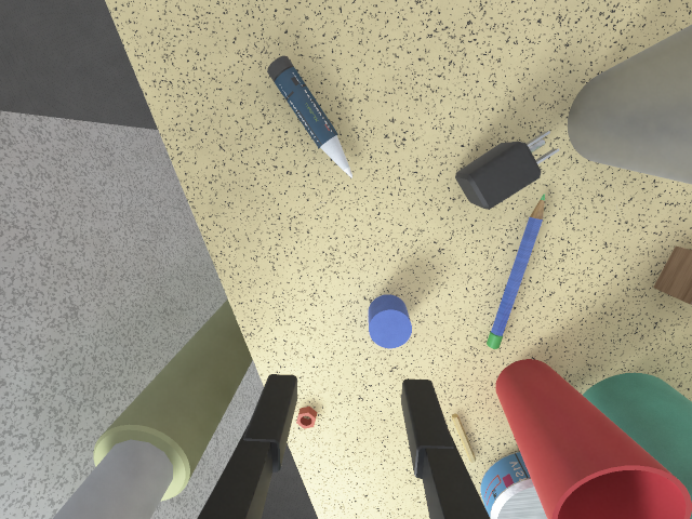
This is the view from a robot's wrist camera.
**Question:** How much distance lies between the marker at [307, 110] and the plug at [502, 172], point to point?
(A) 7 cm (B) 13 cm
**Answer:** B

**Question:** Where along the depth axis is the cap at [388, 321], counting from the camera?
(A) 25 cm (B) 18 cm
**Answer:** A

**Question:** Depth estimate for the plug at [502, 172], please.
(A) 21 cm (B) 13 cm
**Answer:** A

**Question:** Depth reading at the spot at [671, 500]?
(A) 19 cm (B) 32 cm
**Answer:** A

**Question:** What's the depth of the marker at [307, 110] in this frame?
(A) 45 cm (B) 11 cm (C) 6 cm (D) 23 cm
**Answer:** D

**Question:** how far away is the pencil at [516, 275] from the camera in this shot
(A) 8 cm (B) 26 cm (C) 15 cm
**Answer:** B

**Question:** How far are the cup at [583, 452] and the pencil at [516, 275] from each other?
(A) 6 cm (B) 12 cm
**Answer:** B

